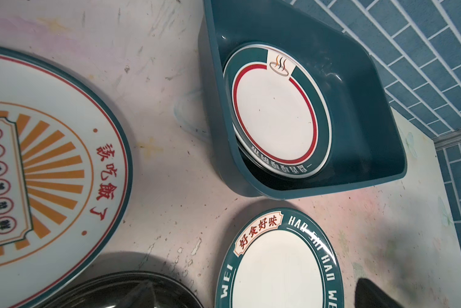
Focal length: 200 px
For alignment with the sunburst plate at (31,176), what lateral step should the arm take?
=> Left: 170 mm
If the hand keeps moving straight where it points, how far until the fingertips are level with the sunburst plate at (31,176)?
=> 81 mm
